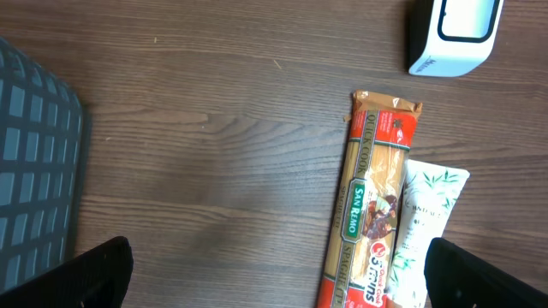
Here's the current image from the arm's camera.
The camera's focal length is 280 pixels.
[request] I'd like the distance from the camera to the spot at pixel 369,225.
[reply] 342 millimeters.
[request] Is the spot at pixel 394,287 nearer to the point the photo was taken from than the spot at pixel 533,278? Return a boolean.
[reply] True
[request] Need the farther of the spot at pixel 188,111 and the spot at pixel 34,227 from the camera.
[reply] The spot at pixel 188,111.
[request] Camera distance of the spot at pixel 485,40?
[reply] 349 millimeters.
